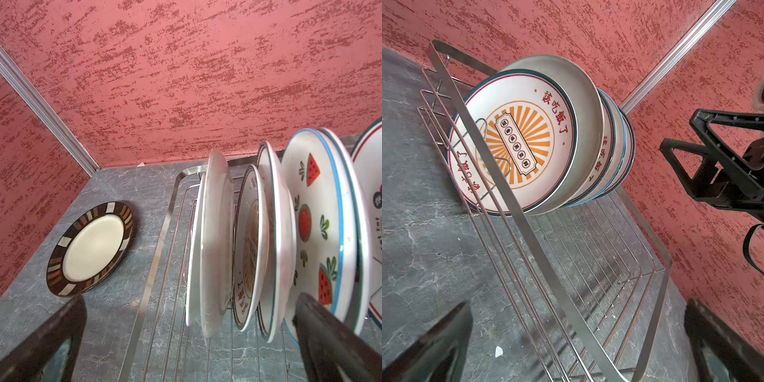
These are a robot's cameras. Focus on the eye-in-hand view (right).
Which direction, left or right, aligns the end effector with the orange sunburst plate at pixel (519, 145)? From what I can see, left.
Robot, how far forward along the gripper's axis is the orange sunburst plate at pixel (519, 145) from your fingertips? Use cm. Approx. 21.2 centimetres.
